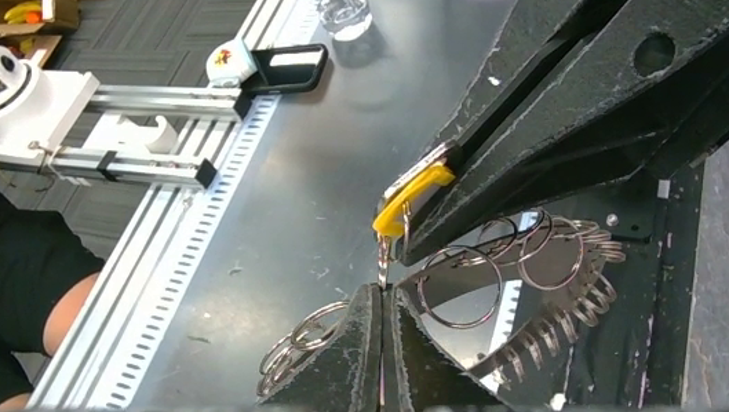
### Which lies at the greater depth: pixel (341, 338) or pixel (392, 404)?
Pixel (341, 338).

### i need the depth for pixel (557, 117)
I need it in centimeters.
~13.0 centimetres.

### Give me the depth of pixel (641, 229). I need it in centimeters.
~52.6 centimetres.

